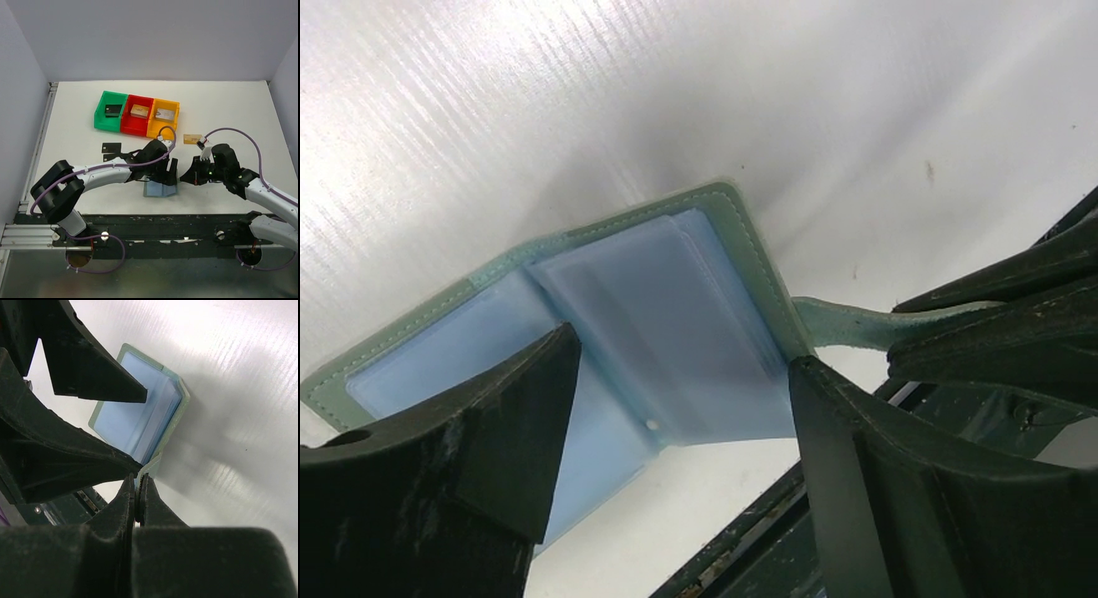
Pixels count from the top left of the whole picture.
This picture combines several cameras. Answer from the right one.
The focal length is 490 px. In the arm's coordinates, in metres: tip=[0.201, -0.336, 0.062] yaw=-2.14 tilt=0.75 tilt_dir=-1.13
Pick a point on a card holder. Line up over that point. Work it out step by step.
Card holder: pixel (661, 312)
Where the gripper would land: (672, 358)
Gap right in the image ≈ -0.004 m
Gap up in the image ≈ 0.018 m
Image right, in the arm's axes = (cos(yaw), sin(yaw)) = (cos(-2.14), sin(-2.14)) = (-0.539, -0.842)
Image up, in the arm's axes = (-sin(yaw), cos(yaw)) = (0.842, -0.539)
Move = gap right × image right + gap up × image up = -0.004 × (-0.539, -0.842) + 0.018 × (0.842, -0.539) = (0.017, -0.006) m
Goal = tip + move = (0.201, -0.336) + (0.017, -0.006) = (0.218, -0.342) m
Length of the move = √(0.017² + (-0.006)²) = 0.018 m
Lined up before moving (within 0.02 m)? 0.018 < 0.02, so yes
